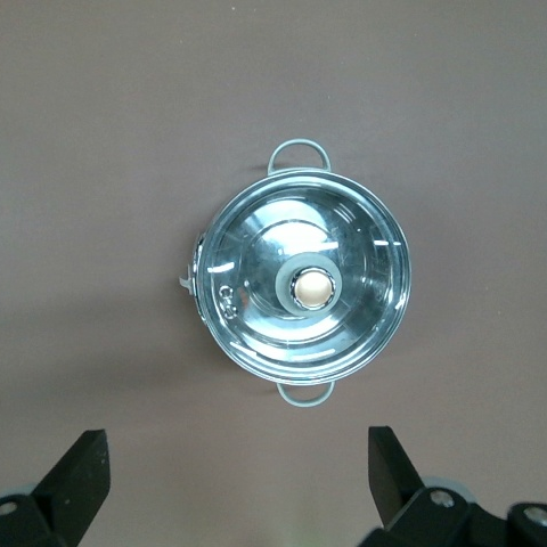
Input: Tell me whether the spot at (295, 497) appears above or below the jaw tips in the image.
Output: below
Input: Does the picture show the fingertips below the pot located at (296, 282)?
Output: yes
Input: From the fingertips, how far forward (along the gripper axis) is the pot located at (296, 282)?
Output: 11.1 in
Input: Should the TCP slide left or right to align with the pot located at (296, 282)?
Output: right
